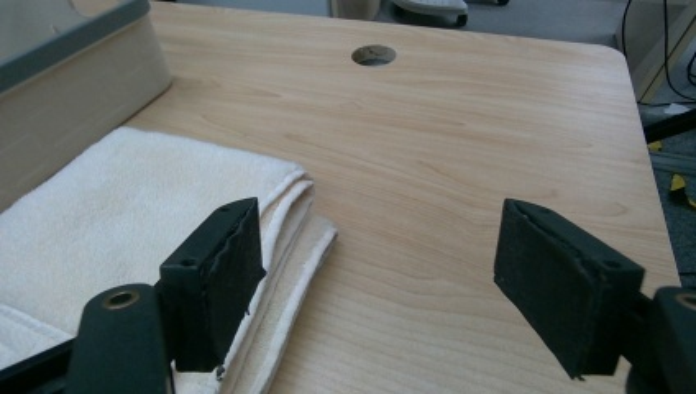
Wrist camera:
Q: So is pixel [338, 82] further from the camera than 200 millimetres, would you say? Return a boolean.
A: True
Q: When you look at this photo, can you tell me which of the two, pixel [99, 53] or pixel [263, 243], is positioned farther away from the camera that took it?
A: Pixel [99, 53].
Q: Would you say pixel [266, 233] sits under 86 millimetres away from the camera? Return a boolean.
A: False
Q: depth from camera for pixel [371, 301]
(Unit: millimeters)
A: 200 millimetres.
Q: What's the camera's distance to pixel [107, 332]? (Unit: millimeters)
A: 55 millimetres.
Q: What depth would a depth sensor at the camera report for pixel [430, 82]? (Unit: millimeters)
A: 348 millimetres.
